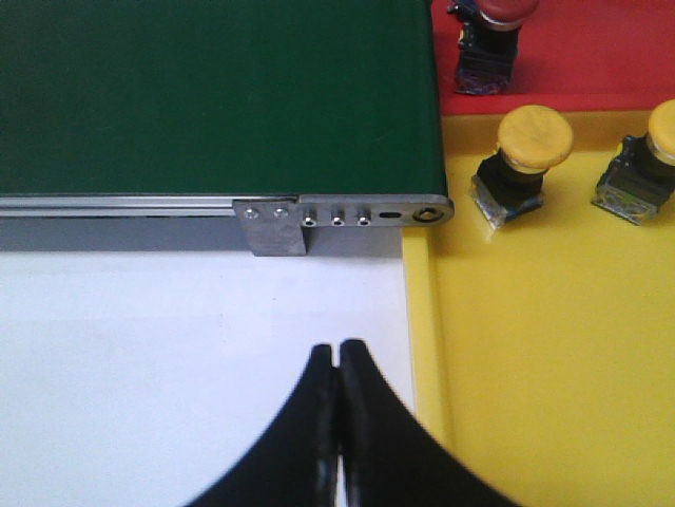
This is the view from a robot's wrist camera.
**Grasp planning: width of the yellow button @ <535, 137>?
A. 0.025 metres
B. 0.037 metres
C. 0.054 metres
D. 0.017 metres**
B.

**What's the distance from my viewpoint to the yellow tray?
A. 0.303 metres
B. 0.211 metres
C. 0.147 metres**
A.

